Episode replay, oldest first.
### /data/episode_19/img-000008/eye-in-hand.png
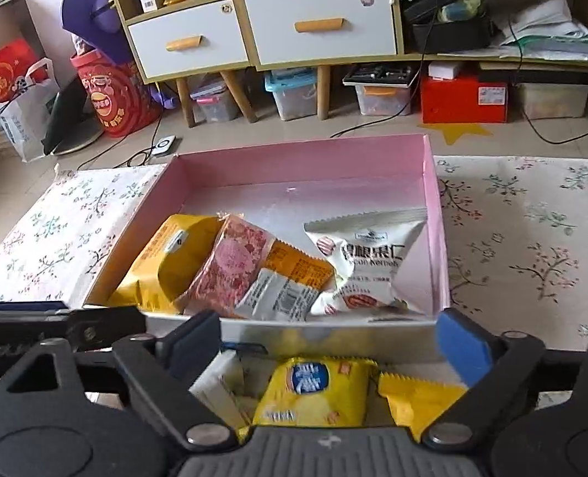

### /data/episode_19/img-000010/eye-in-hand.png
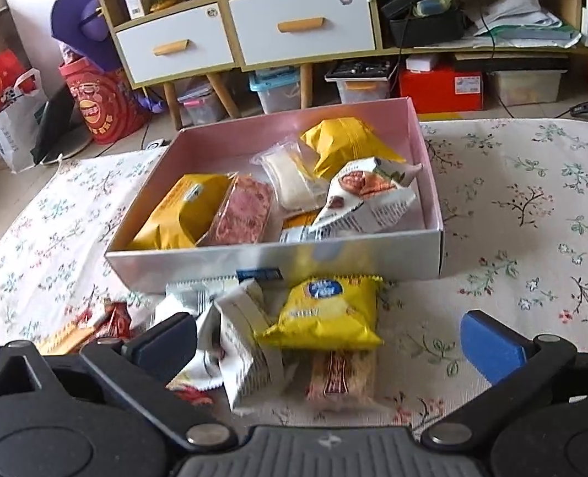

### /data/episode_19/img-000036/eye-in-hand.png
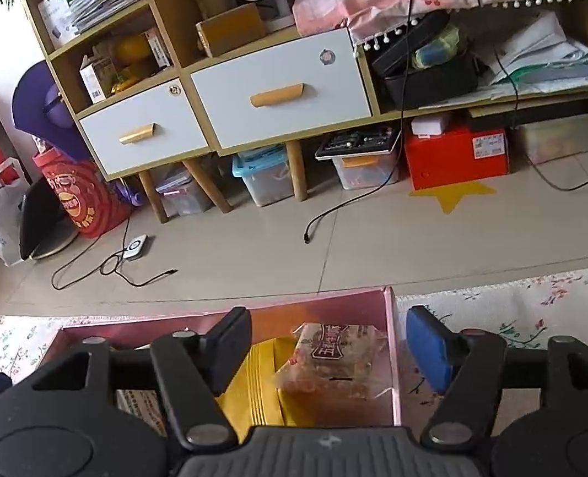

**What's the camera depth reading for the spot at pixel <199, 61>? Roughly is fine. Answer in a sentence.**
The spot at pixel <199, 61> lies at roughly 83 centimetres from the camera.

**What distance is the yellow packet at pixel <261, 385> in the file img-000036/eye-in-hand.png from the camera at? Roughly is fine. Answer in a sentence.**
The camera's distance to the yellow packet at pixel <261, 385> in the file img-000036/eye-in-hand.png comes out to 18 centimetres.

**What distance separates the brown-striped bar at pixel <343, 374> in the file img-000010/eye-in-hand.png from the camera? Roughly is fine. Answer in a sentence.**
Along the camera's viewing axis, the brown-striped bar at pixel <343, 374> in the file img-000010/eye-in-hand.png is 22 centimetres out.

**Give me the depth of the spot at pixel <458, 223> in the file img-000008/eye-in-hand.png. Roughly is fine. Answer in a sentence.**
Relative to the camera, the spot at pixel <458, 223> in the file img-000008/eye-in-hand.png sits at a depth of 32 centimetres.

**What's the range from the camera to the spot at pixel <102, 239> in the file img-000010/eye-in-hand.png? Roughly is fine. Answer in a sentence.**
The z-distance from the camera to the spot at pixel <102, 239> in the file img-000010/eye-in-hand.png is 41 centimetres.

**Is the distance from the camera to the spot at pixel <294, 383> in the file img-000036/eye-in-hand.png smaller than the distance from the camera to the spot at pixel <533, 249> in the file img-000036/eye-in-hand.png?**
yep

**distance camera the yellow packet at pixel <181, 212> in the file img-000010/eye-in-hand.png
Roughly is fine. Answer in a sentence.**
The yellow packet at pixel <181, 212> in the file img-000010/eye-in-hand.png appears at a camera distance of 32 centimetres.

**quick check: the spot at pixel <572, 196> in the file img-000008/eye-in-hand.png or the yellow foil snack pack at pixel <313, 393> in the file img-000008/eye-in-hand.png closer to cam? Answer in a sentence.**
The spot at pixel <572, 196> in the file img-000008/eye-in-hand.png and the yellow foil snack pack at pixel <313, 393> in the file img-000008/eye-in-hand.png differ in depth, and the closer of them is the yellow foil snack pack at pixel <313, 393> in the file img-000008/eye-in-hand.png.

